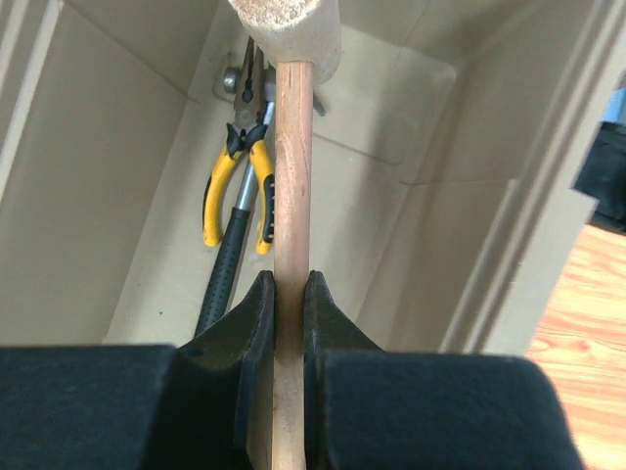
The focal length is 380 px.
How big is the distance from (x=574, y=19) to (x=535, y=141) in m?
0.058

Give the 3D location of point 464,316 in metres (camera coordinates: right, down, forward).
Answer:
(0.066, 0.036, 0.162)

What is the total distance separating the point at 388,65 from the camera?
0.304 m

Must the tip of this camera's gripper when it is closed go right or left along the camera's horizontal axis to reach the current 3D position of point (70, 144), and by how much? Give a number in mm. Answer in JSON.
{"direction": "left", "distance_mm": 111}

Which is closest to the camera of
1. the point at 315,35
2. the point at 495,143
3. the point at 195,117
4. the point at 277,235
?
the point at 315,35

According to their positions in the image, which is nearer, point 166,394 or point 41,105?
point 166,394

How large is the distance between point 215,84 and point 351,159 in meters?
0.124

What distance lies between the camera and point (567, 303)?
0.330 meters

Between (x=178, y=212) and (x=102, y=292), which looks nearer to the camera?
(x=102, y=292)

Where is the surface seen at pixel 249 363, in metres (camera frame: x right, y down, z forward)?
(-0.010, 0.022, 0.064)

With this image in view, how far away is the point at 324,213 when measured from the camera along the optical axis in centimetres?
31.6

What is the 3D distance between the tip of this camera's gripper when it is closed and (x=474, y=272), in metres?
0.078

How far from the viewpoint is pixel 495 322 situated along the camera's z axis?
154mm

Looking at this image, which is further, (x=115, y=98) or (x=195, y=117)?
(x=195, y=117)

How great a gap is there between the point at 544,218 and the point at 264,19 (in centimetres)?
12.8

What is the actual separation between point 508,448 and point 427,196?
24.2cm

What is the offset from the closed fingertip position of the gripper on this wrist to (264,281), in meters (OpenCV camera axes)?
(-0.009, -0.003, -0.020)

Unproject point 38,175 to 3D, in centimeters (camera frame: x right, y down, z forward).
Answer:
(-12.3, -2.6, 17.1)

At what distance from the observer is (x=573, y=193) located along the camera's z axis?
150 mm

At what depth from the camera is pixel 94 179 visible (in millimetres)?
215

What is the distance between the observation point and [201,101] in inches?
11.87

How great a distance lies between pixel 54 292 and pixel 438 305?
211 millimetres

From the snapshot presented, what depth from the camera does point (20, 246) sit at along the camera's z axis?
0.577 feet

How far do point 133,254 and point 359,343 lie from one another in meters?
0.274

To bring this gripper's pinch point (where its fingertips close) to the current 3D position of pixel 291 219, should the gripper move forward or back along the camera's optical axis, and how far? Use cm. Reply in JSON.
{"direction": "back", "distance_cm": 2.4}

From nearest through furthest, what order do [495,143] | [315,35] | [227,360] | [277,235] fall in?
[227,360] → [315,35] → [277,235] → [495,143]

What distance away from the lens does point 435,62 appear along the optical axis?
0.300m
